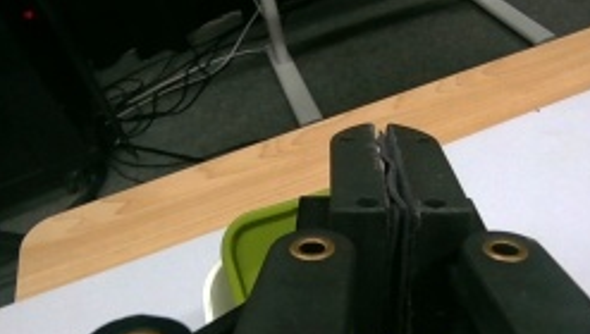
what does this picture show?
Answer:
A black robot gripper with its jaws together above a table, with a green-topped container partly hidden behind it.
What's the depth to the spot at pixel (201, 113)?
Answer:
~1.716 meters
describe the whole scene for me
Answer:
A closed black gripper reaches over a wooden-edged table with a white surface, partly blocking a green and white container. Beyond the table there's a dark carpeted floor with grey metal legs and a tangle of cables on the left.
The green case at (254, 232) is it farther from camera than the spot at pixel (163, 51)? (Y/N)
Answer:
N
The spot at pixel (564, 237) or the spot at pixel (68, 172), farther from camera?
Answer:
the spot at pixel (68, 172)
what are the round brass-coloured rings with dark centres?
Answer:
pivot joints on the gripper
So how far away from us is the spot at pixel (581, 41) in this picture?
Answer:
~0.462 meters
